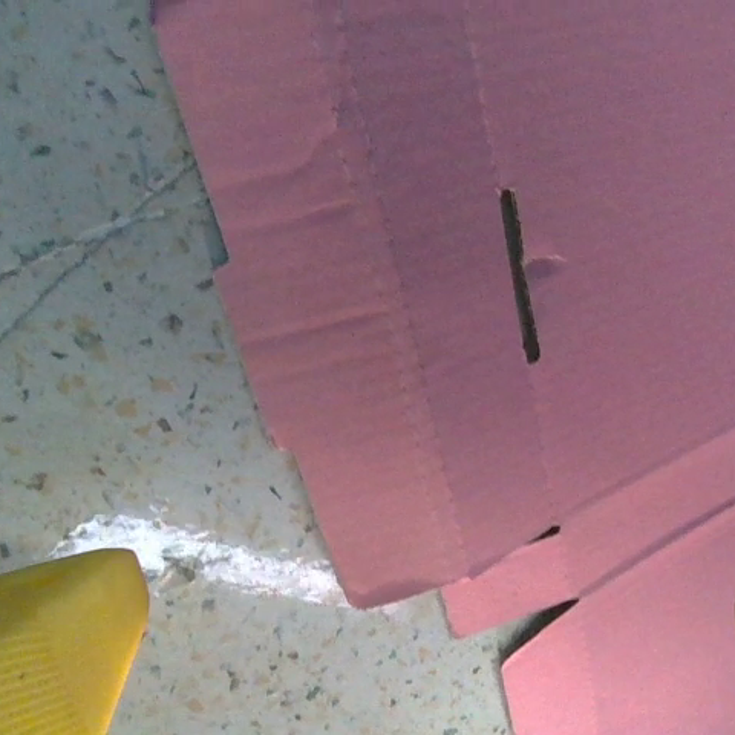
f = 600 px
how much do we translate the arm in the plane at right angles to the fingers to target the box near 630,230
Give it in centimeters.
right 5 cm and up 4 cm
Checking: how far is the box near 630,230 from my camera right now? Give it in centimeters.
around 15 cm
